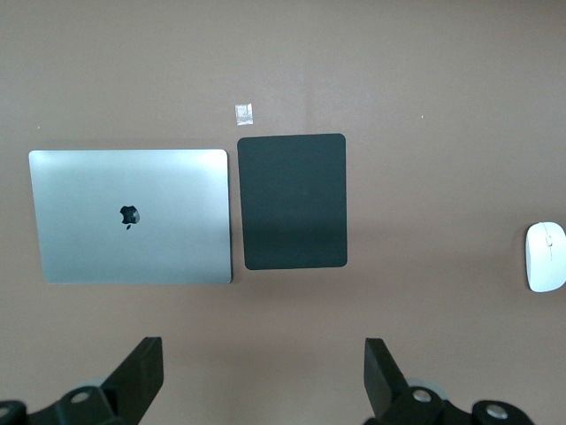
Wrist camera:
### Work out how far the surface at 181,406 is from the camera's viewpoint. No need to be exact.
approximately 59 centimetres

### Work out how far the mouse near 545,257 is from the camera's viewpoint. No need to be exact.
approximately 52 centimetres

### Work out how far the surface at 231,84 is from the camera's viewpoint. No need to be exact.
approximately 50 centimetres

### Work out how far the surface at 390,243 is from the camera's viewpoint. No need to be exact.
approximately 54 centimetres

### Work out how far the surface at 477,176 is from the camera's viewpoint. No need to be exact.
approximately 52 centimetres

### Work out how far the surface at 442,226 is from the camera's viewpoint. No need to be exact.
approximately 53 centimetres

